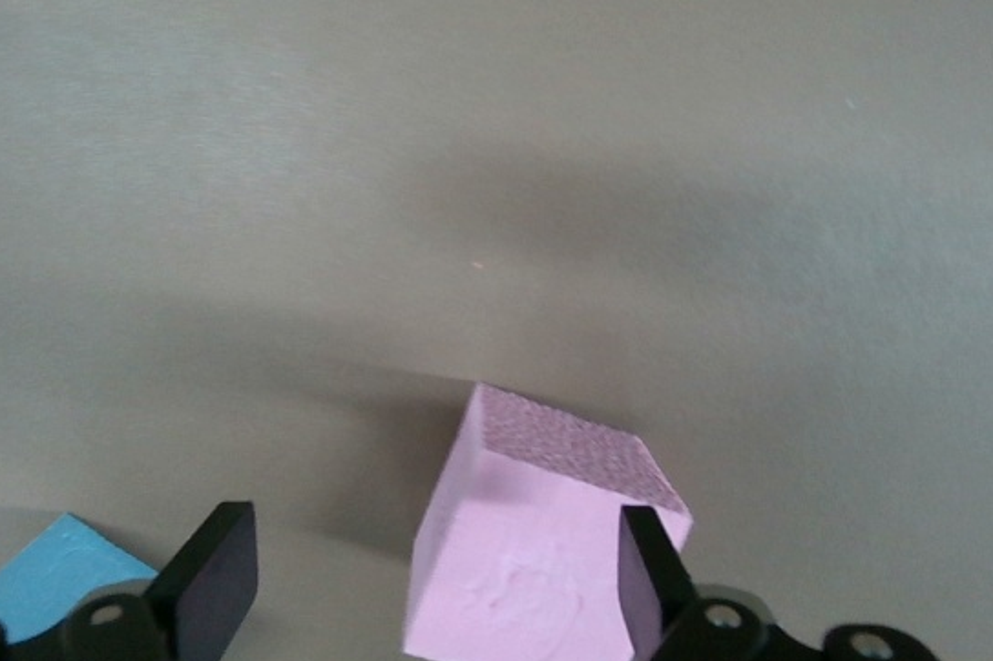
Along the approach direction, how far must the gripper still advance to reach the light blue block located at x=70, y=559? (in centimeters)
6.3 centimeters
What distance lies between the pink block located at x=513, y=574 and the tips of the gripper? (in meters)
0.034 meters
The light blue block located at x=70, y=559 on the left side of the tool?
Yes
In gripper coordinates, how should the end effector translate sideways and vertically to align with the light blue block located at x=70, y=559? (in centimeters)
Left by 12.4 centimeters, then down by 3.3 centimeters
